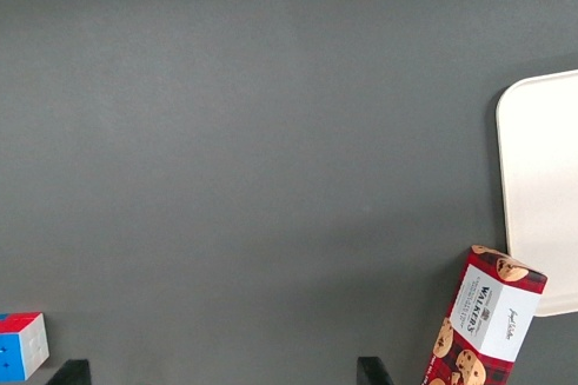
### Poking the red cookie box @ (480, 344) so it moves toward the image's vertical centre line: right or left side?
right

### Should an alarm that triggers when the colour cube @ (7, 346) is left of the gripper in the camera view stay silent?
no

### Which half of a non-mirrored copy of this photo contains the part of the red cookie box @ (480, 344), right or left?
right

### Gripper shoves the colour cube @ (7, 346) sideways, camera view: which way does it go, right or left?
left

